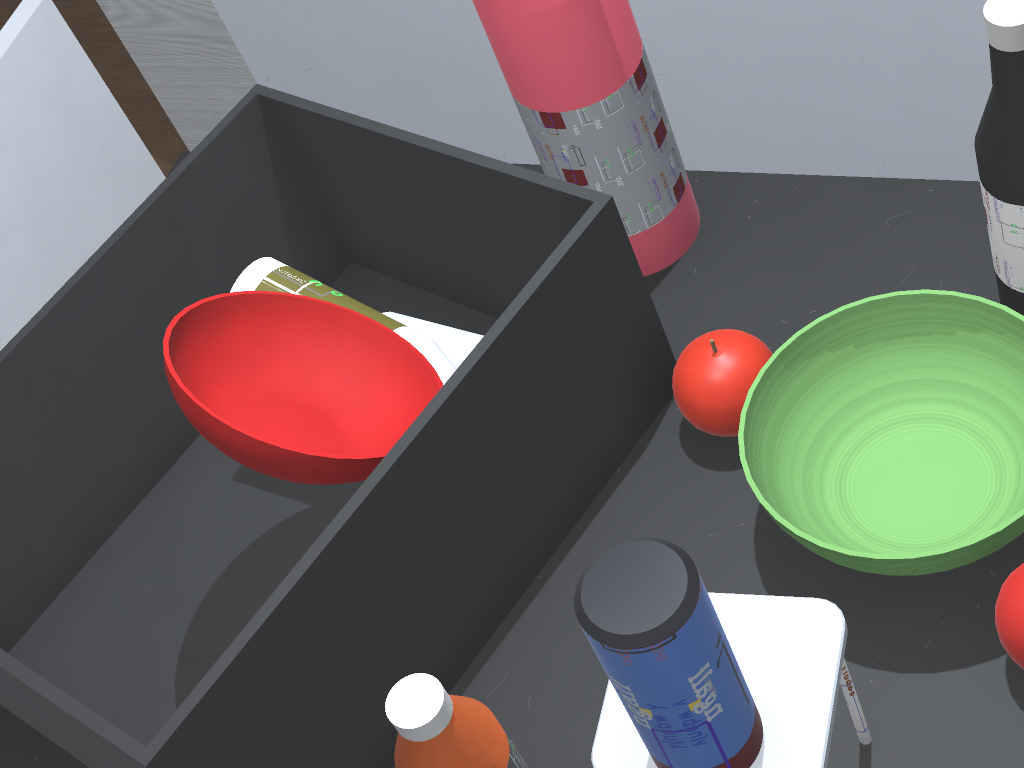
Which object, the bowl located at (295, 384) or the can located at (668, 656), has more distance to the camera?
The bowl sits farther back.

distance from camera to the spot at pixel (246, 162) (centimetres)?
It's about 117.6 centimetres away.

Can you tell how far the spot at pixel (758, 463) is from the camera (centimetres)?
Close to 100.2 centimetres.

